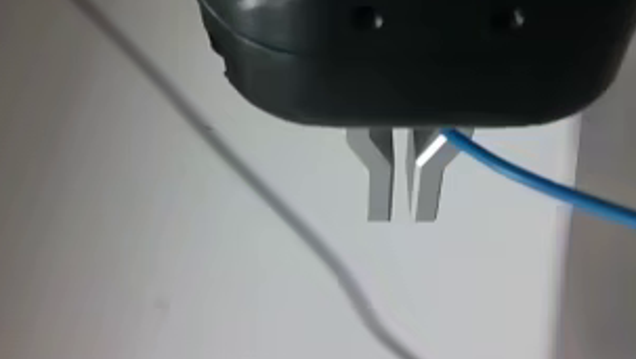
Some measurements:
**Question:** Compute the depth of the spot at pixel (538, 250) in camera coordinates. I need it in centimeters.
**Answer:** Depth: 35.1 centimeters.

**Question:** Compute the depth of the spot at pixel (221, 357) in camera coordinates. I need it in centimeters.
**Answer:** Depth: 42.2 centimeters.

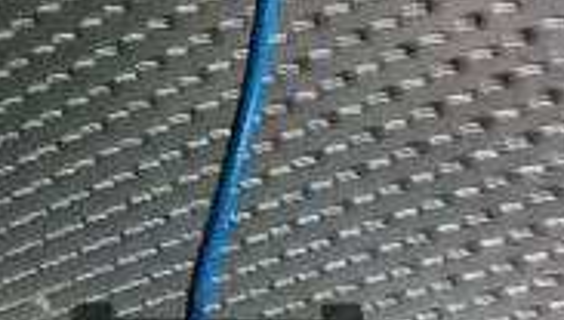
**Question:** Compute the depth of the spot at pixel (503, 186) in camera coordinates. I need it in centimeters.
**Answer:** Depth: 40.8 centimeters.

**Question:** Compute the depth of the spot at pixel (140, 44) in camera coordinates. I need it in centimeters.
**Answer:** Depth: 40.7 centimeters.

